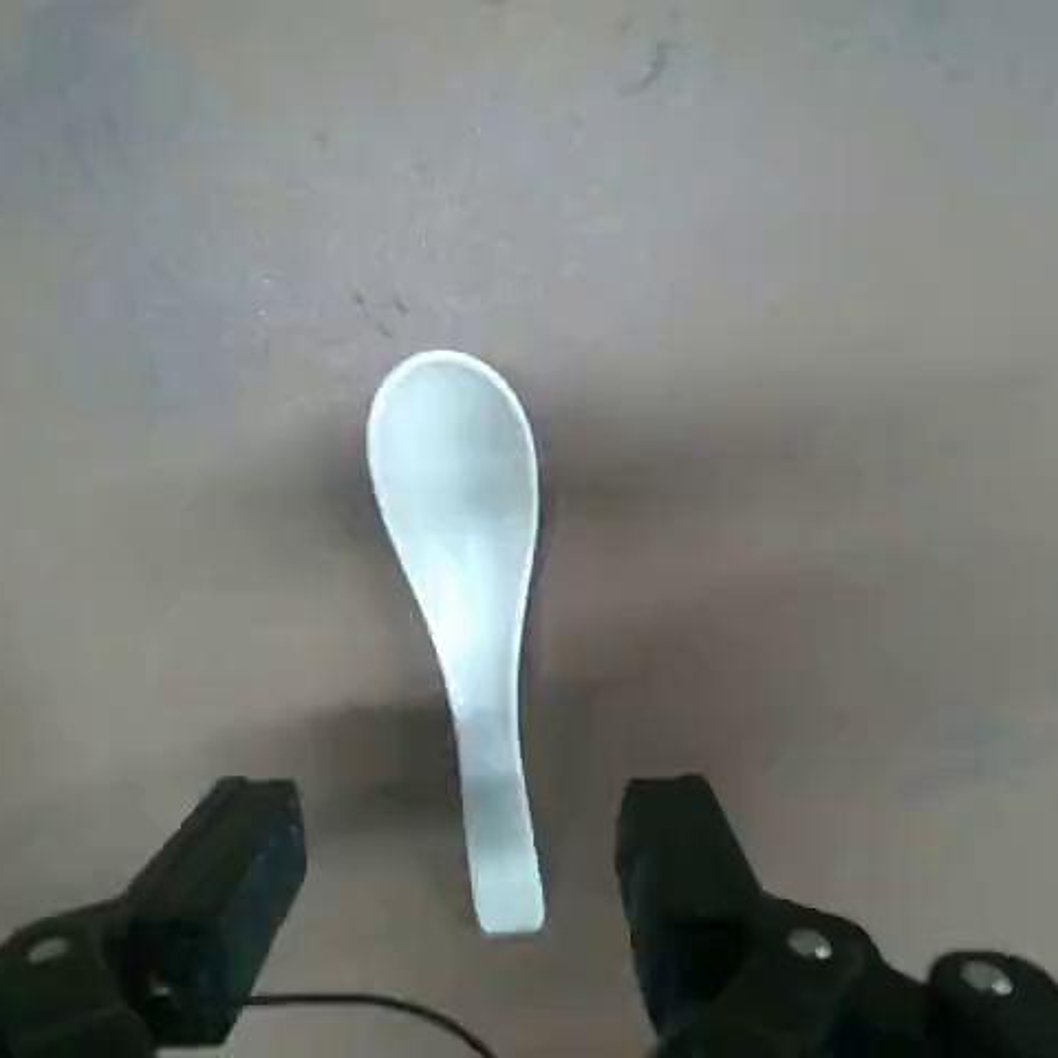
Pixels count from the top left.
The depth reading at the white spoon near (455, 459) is nineteen centimetres.
